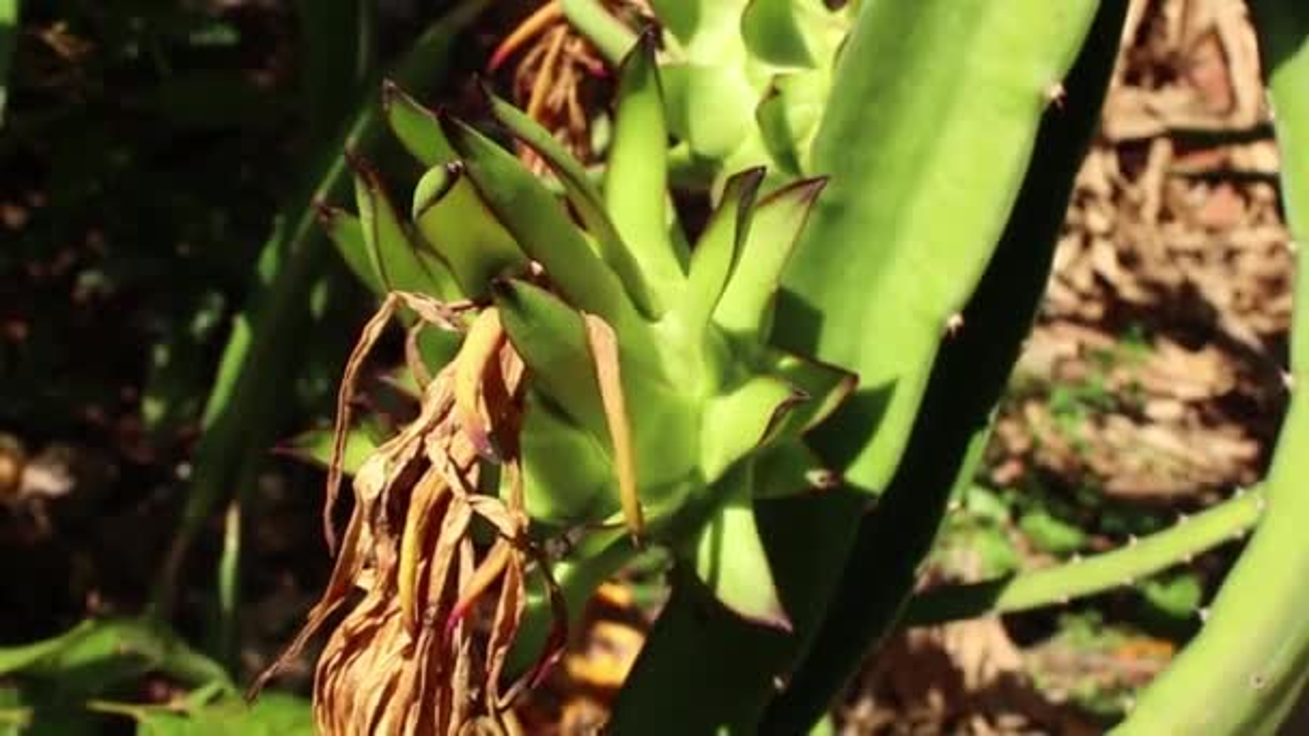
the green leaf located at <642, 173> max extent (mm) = 53
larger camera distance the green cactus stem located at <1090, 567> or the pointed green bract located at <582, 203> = green cactus stem
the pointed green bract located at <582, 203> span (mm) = 54
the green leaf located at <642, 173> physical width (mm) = 12
